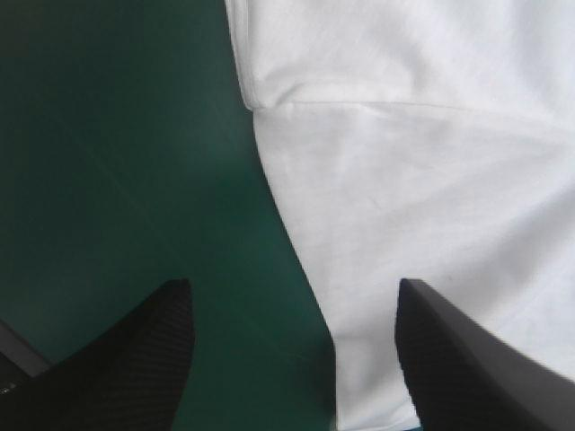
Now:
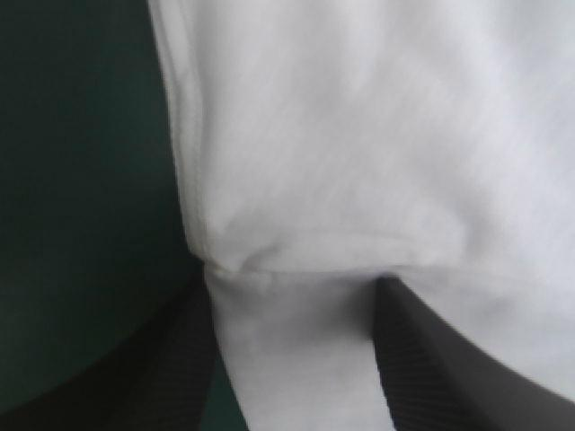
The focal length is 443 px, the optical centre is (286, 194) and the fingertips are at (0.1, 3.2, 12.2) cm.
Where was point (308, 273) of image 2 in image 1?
[316, 102]
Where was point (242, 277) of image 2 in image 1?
[276, 107]
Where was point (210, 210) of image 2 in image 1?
[255, 68]
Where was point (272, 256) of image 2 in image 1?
[293, 92]
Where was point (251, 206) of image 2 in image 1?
[279, 66]
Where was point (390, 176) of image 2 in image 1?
[361, 42]
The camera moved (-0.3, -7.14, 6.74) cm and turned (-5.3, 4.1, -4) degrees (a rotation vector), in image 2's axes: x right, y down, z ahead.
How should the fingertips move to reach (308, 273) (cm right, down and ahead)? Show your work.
Match in image 1: (316, 102)
Lens distortion: small
Without the rotation = (316, 102) rotated by (5.3, -4.1, 4) degrees = (293, 60)
Parallax in y = 60 - 273 = -213 px
Pixels from centre = 60 - 194 = -134 px
Depth = (focal length * move down - pixels from centre * move ahead) / parallax = (443 * (-7.14) - (-134) * 6.74) / (-213) = (-3163.02 - (-903.16)) / (-213) = -2259.86 / (-213) = 10.6 cm
Right of the camera = (x - centre x) * depth / focal length = (308 - 286) * 10.6 / 443 = 0.5 cm
Down from the camera = (y - centre y) * depth / focal length = (273 - 194) * 10.6 / 443 = 1.9 cm
Offset = (right, down, depth) - fingertips = (0.5, 1.9, 10.6) - (0.1, 3.2, 12.2) = (0.4, -1.3, -1.6) cm
Would closing now pinch that exact spot? no
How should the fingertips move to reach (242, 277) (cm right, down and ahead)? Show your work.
Match in image 1: (276, 107)
Lens distortion: small
Without the rotation = (276, 107) rotated by (5.3, -4.1, 4) degrees = (251, 62)
Parallax in y = 62 - 277 = -215 px
Pixels from centre = 62 - 194 = -132 px
Depth = (focal length * move down - pixels from centre * move ahead) / parallax = (443 * (-7.14) - (-132) * 6.74) / (-215) = (-3163.02 - (-889.68)) / (-215) = -2273.34 / (-215) = 10.6 cm
Right of the camera = (x - centre x) * depth / focal length = (242 - 286) * 10.6 / 443 = -1.1 cm
Down from the camera = (y - centre y) * depth / focal length = (277 - 194) * 10.6 / 443 = 2.0 cm
Offset = (right, down, depth) - fingertips = (-1.1, 2.0, 10.6) - (0.1, 3.2, 12.2) = (-1.2, -1.2, -1.6) cm
Would closing now pinch that exact spot? maybe
